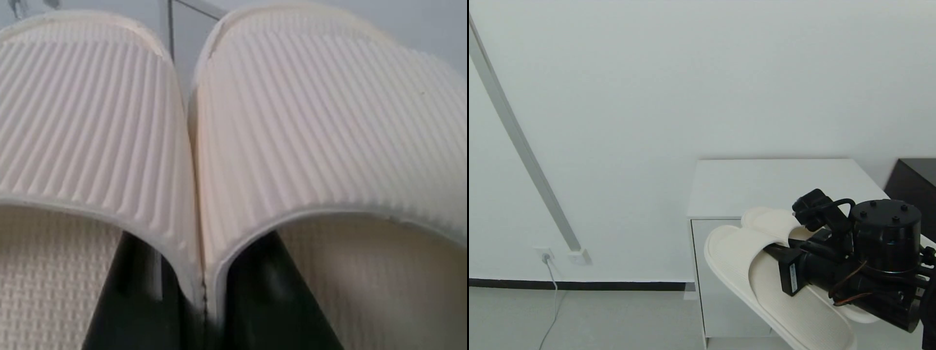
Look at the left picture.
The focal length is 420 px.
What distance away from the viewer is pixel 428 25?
371mm

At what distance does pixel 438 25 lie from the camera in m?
0.37

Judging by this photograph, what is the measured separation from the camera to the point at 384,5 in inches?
14.91

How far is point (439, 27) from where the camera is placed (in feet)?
1.22

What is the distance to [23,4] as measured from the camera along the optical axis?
1.18 meters

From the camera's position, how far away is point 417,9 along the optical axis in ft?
1.25

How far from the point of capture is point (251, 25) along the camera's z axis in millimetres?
170

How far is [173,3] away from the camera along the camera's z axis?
1.224ft

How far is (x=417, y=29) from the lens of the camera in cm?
36.7
